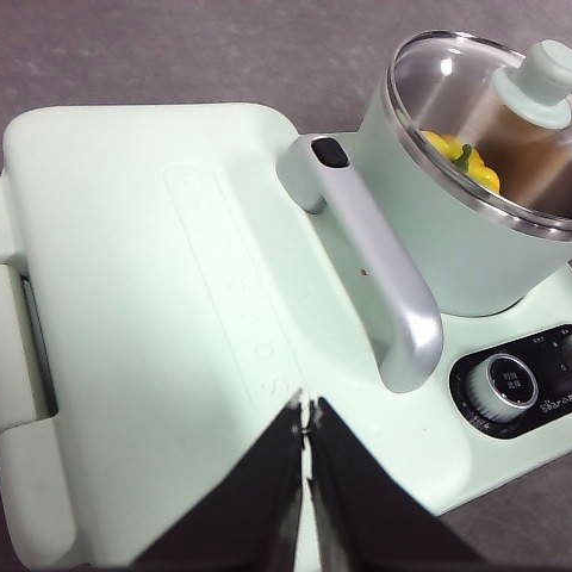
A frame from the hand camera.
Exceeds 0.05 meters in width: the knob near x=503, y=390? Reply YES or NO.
NO
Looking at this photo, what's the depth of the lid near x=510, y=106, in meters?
The distance between the lens and the lid near x=510, y=106 is 0.291 meters.
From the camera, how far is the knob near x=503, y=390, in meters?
The distance from the camera to the knob near x=503, y=390 is 0.288 meters.
